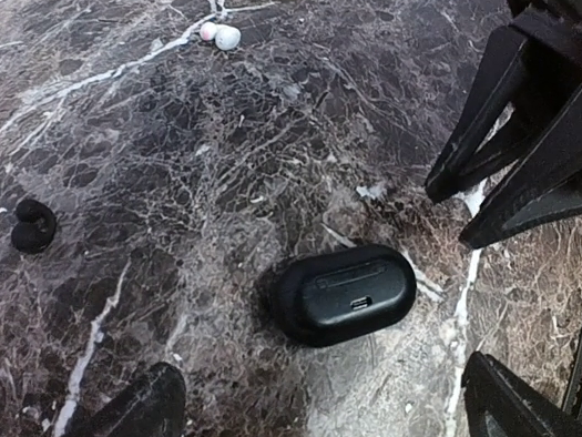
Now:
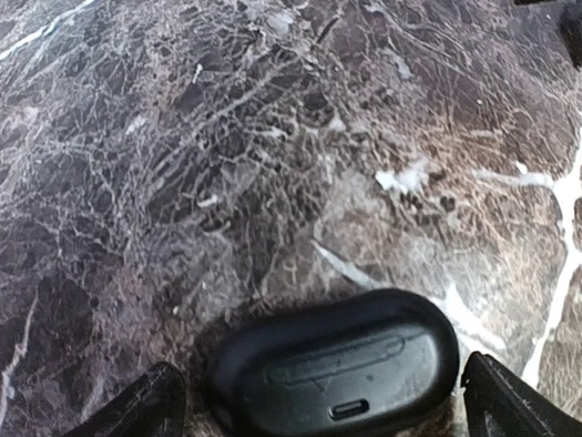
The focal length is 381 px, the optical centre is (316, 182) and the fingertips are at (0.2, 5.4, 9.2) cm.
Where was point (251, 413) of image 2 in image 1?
[308, 305]
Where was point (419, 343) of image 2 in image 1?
[395, 269]
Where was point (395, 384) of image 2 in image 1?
[384, 290]
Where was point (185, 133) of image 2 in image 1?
[238, 158]
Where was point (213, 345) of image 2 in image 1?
[266, 286]
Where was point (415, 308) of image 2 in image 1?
[390, 253]
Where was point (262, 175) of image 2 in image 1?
[289, 186]
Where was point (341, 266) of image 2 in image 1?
[340, 239]
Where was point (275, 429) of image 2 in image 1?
[322, 315]
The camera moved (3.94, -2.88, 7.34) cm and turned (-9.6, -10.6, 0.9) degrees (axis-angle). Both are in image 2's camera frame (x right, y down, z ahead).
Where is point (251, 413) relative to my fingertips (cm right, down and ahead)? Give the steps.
Match in image 1: (308, 305)
Lens distortion: too large to triangulate
Depth by eye: about 7.5 cm
Right of the camera: about -1.5 cm
Down from the camera: about 5.3 cm
From the fingertips = (right, down, depth) - fingertips = (-1.5, 5.3, 7.5) - (0.2, 5.4, 9.2) = (-1.7, -0.1, -1.7) cm
Between the fingers? yes
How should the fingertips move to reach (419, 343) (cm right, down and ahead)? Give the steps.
Match in image 1: (395, 269)
Lens distortion: significant, but it mostly cancels in the depth
With the camera's turn undone = (395, 269) rotated by (9.6, 10.6, -0.9) degrees = (470, 205)
Parallax in y = 205 - 343 = -138 px
Pixels from centre = 205 - 182 = 23 px
Depth = (focal length * move down - pixels from centre * move ahead) / parallax = (381 * (-2.88) - 23 * 7.34) / (-138) = (-1097.28 - 168.82) / (-138) = -1266.1 / (-138) = 9.2 cm
Right of the camera: about 2.7 cm
Down from the camera: about 4.2 cm
From the fingertips = (right, down, depth) - fingertips = (2.7, 4.2, 9.2) - (0.2, 5.4, 9.2) = (2.5, -1.2, 0.0) cm
Between the fingers? maybe
